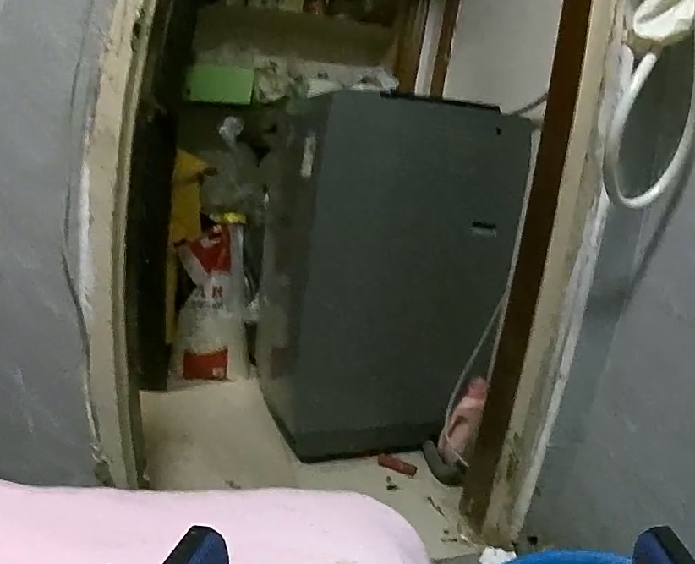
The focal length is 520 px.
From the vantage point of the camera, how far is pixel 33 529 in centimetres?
23.7

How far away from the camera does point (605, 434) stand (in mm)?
828

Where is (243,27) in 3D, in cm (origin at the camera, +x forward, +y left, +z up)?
(172.9, 40.2, 94.8)

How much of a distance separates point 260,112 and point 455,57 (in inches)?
26.70

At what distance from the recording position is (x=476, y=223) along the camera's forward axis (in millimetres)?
1159

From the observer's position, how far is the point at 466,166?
111.7cm

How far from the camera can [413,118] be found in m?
1.05

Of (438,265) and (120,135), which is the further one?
(438,265)

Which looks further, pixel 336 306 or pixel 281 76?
pixel 281 76

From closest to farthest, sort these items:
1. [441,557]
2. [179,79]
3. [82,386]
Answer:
[82,386] → [441,557] → [179,79]

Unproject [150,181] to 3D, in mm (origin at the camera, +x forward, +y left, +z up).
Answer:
(1373, 552, 299)

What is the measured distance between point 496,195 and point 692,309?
57.1 cm

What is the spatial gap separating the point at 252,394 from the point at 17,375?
3.167ft

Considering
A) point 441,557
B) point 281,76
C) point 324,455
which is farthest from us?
point 281,76

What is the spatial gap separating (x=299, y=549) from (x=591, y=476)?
2.628 ft

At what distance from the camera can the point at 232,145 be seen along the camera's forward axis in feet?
5.17

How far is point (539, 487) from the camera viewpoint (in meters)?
0.90

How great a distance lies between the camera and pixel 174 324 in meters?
1.57

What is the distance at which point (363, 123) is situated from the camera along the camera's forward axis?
1.02 m

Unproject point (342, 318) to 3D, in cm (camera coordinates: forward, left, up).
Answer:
(111.3, 1.2, -7.7)

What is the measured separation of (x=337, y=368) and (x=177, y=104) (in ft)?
2.88

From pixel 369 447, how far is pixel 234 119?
3.515ft
